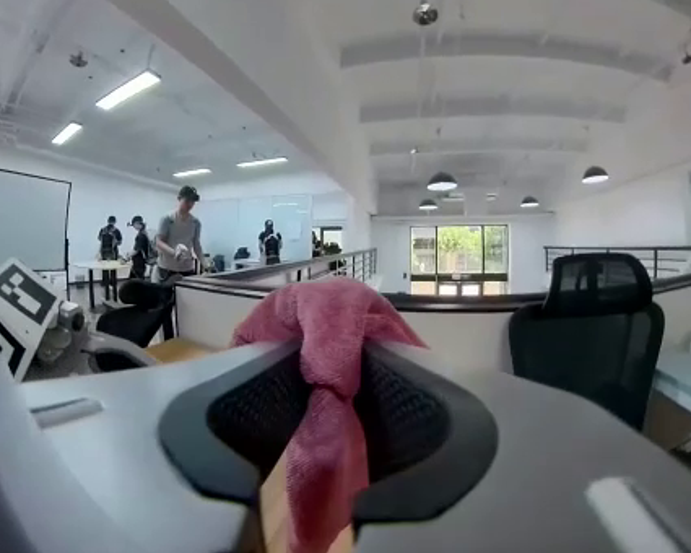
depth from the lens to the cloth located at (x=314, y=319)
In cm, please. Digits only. 10.4
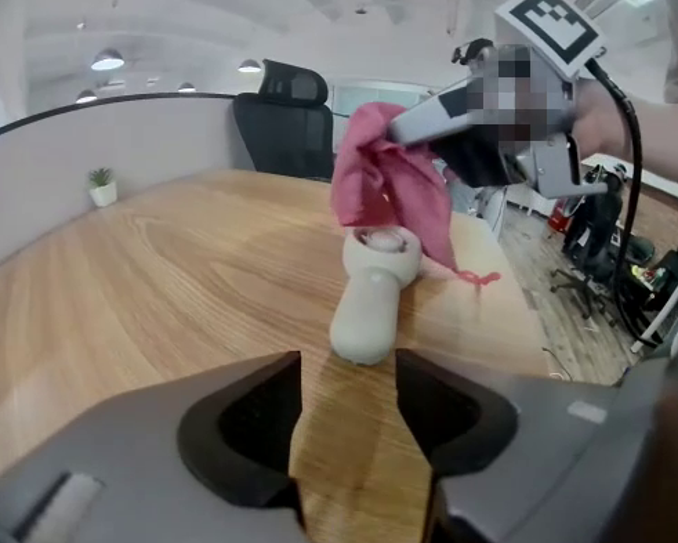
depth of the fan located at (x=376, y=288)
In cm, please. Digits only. 14.8
